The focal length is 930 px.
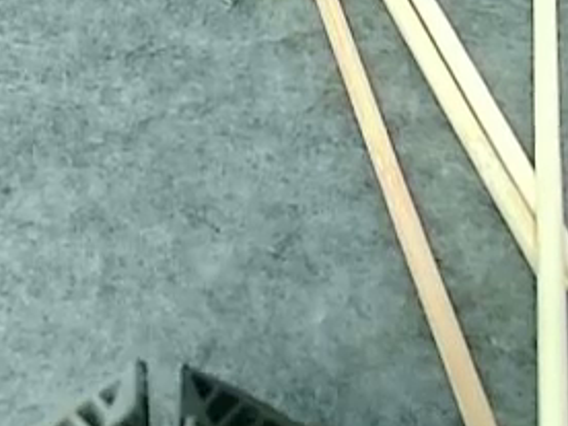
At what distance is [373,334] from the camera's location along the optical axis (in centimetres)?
19.6

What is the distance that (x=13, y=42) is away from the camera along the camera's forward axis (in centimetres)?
23.3

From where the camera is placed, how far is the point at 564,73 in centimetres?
23.8

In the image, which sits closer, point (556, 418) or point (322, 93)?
point (556, 418)

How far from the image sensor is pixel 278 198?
21.2 centimetres

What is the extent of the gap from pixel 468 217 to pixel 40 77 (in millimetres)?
108

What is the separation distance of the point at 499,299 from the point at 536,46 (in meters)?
0.073

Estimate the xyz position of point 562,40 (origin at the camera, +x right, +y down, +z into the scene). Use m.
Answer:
(0.072, -0.045, 0.244)

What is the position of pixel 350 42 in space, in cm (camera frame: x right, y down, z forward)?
(1.7, -4.3, 23.4)

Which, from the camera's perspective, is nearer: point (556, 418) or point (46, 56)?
point (556, 418)

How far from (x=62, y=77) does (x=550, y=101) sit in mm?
119

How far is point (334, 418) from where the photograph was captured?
18.5 centimetres

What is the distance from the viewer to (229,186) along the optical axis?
213 millimetres

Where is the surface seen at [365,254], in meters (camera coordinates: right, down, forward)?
(0.018, 0.009, 0.206)

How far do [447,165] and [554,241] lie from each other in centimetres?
3.1

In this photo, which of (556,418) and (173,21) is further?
(173,21)

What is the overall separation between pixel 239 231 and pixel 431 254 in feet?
0.140

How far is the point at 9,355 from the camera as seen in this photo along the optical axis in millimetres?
188

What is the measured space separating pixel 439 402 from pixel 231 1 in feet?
0.388

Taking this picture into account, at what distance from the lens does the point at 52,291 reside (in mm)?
196

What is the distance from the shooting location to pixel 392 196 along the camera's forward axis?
0.210 metres
